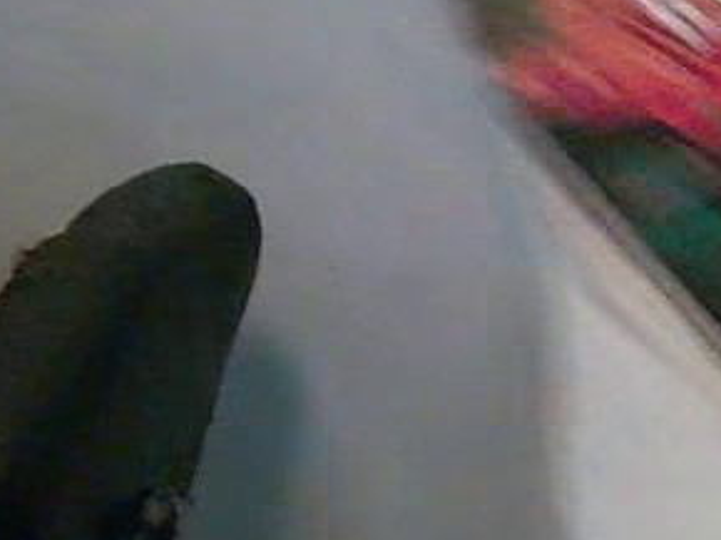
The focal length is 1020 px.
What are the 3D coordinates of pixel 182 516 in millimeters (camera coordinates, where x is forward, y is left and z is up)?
(90, 14, -20)

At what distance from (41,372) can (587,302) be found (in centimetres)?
22.6

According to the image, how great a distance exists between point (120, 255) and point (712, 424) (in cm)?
21.2

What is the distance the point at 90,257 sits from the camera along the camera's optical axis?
0.081 m

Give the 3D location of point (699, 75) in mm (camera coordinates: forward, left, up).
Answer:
(303, -105, 59)

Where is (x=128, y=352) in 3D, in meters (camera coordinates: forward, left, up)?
(0.075, 0.016, -0.006)

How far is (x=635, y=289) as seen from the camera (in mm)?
280

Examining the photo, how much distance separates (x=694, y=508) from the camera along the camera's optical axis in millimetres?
250

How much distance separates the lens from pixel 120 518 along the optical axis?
0.076 meters

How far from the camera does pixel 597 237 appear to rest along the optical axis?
29.1 cm

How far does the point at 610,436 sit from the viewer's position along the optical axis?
0.261 meters

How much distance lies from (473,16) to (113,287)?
282 mm

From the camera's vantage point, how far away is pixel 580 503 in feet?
0.834

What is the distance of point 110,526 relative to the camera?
0.244ft

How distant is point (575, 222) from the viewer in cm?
29.5
